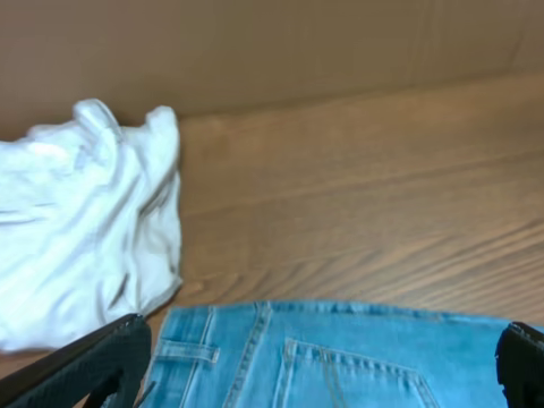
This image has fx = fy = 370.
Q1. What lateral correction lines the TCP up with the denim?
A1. 4 centimetres to the left.

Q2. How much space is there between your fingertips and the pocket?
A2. Estimated at 23 centimetres.

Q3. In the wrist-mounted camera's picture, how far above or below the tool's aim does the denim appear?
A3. Around 17 centimetres down, I think.

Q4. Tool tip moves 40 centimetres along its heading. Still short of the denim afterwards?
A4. no

